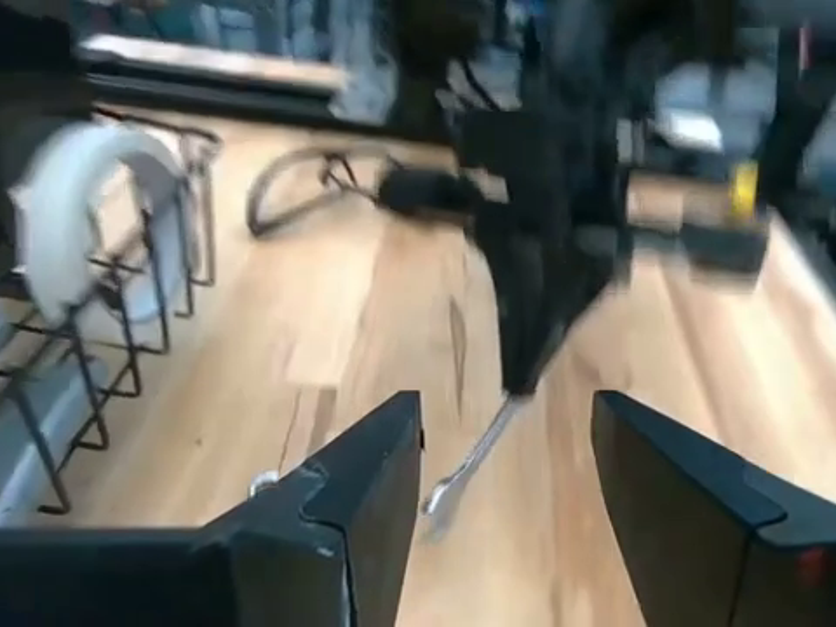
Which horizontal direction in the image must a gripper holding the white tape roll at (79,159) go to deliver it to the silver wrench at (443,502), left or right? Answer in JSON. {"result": "right"}
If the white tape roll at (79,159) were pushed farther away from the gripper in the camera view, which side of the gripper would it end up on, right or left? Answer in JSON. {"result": "left"}
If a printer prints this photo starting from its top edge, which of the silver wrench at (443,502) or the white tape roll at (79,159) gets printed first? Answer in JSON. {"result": "the white tape roll"}
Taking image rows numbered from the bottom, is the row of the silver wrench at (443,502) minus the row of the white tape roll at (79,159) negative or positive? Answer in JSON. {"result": "negative"}
